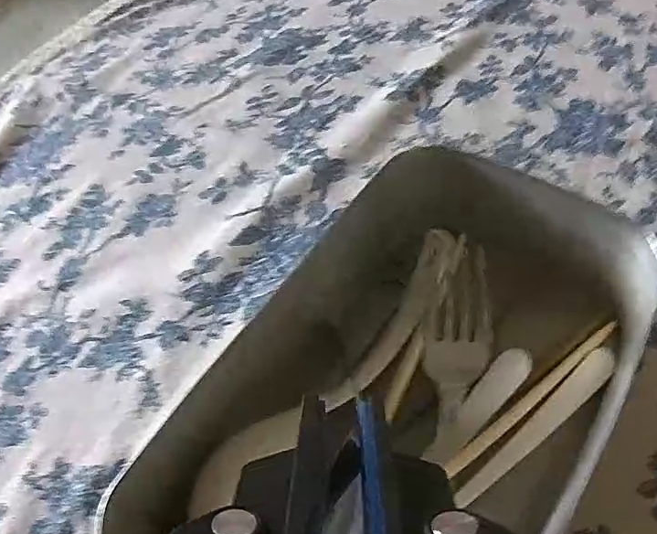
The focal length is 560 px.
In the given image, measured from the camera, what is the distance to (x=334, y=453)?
4.07 inches

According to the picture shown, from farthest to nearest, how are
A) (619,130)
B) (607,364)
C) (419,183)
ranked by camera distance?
(619,130) > (419,183) > (607,364)

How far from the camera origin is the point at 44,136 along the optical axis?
381 mm

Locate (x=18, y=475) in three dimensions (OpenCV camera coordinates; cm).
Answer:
(-14.3, 9.5, 21.8)

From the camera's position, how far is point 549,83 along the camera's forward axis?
1.145 feet

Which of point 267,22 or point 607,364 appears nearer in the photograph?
point 607,364

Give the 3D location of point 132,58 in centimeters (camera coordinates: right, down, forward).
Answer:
(-16.7, -17.7, 43.5)

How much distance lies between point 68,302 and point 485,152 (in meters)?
0.246

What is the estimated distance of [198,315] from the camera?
263 millimetres

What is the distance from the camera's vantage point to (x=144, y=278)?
0.919ft

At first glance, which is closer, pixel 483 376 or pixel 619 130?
pixel 483 376

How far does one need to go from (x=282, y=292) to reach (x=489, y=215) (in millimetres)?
103

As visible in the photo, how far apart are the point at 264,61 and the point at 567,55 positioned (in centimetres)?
22.6

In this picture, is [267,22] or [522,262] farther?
[267,22]

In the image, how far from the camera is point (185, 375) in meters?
0.243

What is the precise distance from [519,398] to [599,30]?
13.32 inches

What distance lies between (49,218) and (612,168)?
0.341 m

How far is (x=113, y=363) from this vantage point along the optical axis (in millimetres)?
251

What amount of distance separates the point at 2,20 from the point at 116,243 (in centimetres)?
51.1

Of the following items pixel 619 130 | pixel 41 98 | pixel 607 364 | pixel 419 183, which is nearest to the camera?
pixel 607 364

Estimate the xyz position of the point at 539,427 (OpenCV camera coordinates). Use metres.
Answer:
(0.081, 0.061, 0.199)

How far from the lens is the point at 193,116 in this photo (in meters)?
0.364

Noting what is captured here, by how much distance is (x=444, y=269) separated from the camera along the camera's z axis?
25.0 cm
